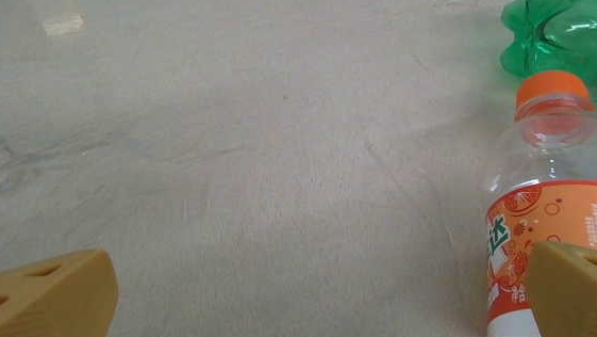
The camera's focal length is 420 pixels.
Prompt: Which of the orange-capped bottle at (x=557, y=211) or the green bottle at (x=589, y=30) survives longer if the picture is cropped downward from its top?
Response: the orange-capped bottle

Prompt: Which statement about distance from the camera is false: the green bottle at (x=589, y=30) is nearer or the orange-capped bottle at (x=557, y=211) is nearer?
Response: the green bottle is nearer

